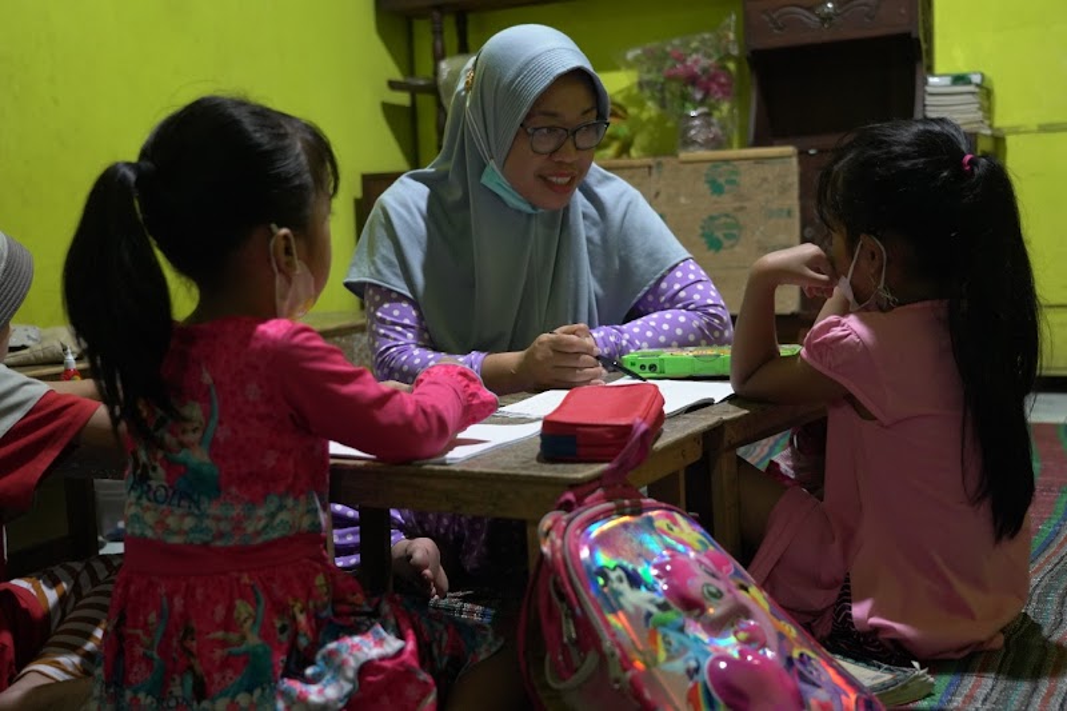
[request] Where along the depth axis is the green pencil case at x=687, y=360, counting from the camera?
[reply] About 2111mm.
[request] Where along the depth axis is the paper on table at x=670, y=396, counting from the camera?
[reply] About 1925mm.
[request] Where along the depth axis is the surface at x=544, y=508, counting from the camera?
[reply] About 1594mm.
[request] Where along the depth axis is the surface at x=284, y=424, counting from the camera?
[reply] About 1608mm.
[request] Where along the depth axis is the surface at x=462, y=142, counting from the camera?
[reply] About 2322mm.
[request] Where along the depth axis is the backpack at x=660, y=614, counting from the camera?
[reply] About 1559mm.
